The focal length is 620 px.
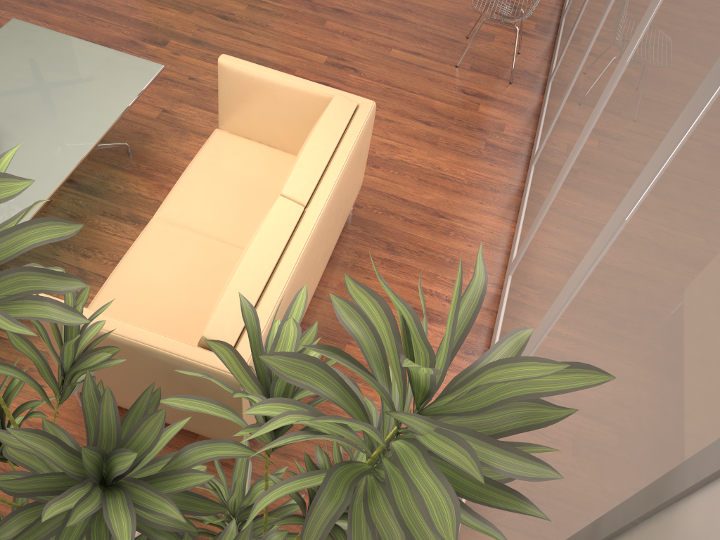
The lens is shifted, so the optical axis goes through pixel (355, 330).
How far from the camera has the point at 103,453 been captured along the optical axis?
4.42 ft

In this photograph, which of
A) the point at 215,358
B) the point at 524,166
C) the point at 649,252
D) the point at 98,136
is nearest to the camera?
the point at 649,252

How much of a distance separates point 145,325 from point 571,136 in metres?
2.25

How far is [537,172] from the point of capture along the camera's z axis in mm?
3857

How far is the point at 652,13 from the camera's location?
2295 mm

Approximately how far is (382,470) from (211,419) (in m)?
1.37

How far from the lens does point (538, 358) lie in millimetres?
975

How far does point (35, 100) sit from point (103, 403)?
2527 millimetres

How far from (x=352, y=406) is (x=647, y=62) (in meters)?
1.72

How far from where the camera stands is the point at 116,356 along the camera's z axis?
2356 mm

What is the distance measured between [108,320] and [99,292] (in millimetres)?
598

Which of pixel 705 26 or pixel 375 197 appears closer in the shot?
pixel 705 26

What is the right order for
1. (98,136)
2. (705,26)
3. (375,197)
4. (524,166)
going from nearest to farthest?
(705,26) → (98,136) → (375,197) → (524,166)

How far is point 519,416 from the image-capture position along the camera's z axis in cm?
110

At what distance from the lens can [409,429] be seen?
116cm

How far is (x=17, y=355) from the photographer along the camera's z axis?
3018 mm

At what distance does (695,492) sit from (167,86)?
4231mm

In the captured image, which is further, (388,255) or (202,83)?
(202,83)

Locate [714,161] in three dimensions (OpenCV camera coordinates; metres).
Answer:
(0.77, -0.36, 1.34)

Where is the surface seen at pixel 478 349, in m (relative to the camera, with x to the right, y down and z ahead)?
(0.68, 0.11, 3.41)

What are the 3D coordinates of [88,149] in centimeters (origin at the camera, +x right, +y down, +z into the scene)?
(-132, -89, 307)

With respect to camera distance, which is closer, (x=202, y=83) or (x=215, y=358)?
(x=215, y=358)

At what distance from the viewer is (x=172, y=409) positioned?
260cm
